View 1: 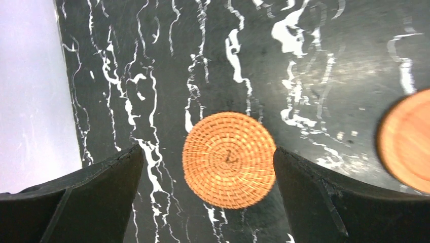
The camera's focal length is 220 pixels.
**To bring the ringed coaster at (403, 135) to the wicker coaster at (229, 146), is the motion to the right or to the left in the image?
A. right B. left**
B

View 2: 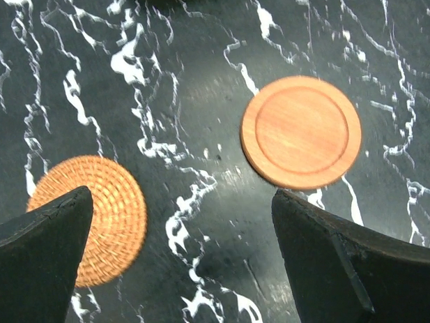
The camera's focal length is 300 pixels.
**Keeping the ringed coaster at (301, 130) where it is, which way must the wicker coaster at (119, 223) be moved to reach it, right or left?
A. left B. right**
B

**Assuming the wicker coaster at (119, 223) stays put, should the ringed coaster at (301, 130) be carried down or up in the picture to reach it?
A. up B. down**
B

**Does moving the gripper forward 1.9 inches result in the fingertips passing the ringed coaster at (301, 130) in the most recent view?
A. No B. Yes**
A

